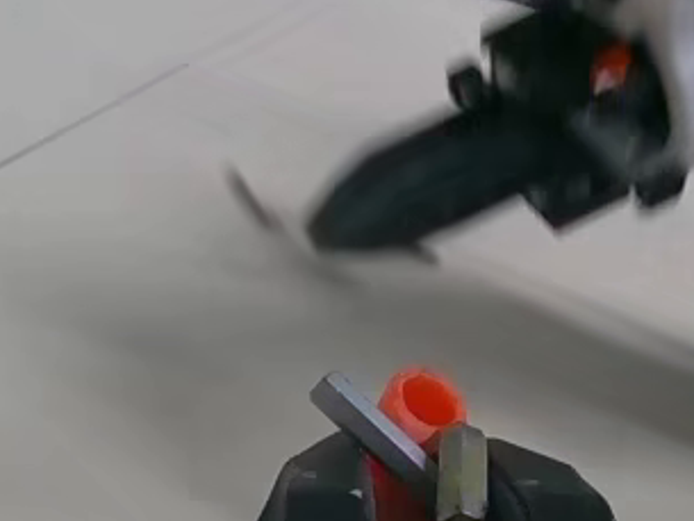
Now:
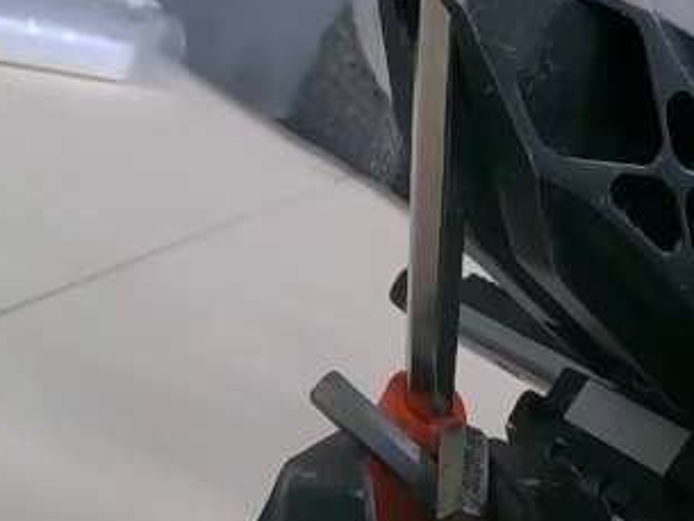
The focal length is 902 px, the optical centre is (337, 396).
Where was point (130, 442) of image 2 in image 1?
[182, 246]
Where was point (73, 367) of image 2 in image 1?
[114, 188]
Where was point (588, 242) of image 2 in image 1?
on the gripper
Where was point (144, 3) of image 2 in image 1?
out of view
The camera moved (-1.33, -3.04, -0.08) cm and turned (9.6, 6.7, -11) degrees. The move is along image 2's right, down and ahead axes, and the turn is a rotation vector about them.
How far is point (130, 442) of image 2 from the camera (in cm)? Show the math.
In image 1: (182, 246)
Lens distortion: small
With the camera's turn undone = (182, 246) rotated by (-9.6, -6.7, 11) degrees = (92, 359)
Parallax in y = 359 - 442 = -83 px
Pixels from centre = 359 - 396 = -37 px
Depth = (focal length * move down - pixels from centre * move ahead) / parallax = (902 * (-3.04) - (-37) * (-0.08)) / (-83) = (-2742.08 - 2.96) / (-83) = -2745.04 / (-83) = 33.1 cm
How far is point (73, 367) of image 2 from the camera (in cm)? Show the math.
In image 1: (114, 188)
Lens distortion: small
With the camera's turn undone = (114, 188) rotated by (-9.6, -6.7, 11) degrees = (37, 289)
Parallax in y = 289 - 367 = -78 px
Pixels from centre = 289 - 396 = -107 px
Depth = (focal length * move down - pixels from centre * move ahead) / parallax = (902 * (-3.04) - (-107) * (-0.08)) / (-78) = (-2742.08 - 8.56) / (-78) = -2750.64 / (-78) = 35.3 cm
